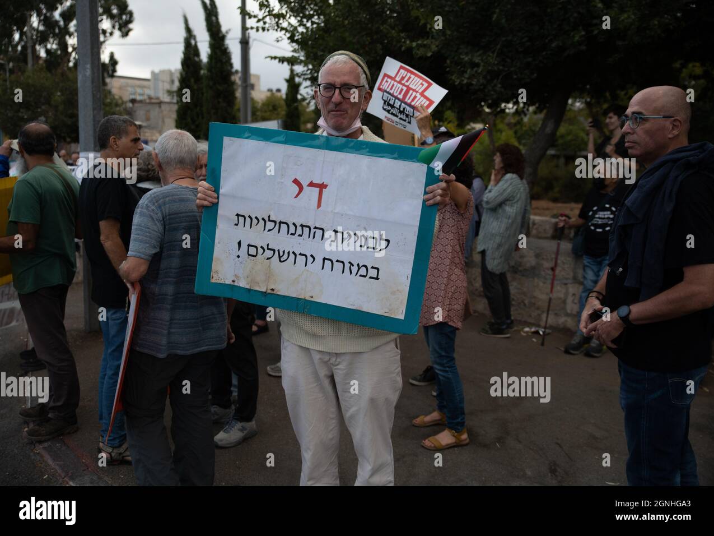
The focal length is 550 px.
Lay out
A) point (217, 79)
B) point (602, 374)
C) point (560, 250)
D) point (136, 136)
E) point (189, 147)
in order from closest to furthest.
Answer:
point (189, 147)
point (136, 136)
point (602, 374)
point (560, 250)
point (217, 79)

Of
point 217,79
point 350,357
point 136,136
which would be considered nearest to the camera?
point 350,357

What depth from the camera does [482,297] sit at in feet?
23.5

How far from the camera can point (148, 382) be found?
2703 millimetres

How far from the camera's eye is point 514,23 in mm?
6632

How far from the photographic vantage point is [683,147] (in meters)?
2.26

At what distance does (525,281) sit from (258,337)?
3.29 m

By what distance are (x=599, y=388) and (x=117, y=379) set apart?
12.8 feet

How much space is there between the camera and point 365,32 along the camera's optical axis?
8219mm

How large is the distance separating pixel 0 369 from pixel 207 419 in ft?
10.6

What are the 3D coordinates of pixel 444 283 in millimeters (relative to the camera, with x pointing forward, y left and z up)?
(3549, -560, -102)

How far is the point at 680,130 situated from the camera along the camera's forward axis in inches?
90.9

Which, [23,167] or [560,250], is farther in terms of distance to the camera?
[560,250]

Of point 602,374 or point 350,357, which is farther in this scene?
point 602,374

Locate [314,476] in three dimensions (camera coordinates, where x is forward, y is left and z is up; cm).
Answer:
(249, 19, -94)

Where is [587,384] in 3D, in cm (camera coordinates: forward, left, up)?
(494, -205, -104)

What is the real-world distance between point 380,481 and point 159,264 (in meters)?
1.44

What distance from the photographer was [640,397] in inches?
91.4

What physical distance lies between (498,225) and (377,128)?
4470 millimetres

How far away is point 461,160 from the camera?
82.5 inches

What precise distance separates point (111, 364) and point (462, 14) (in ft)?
19.4

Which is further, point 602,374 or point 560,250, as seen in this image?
point 560,250
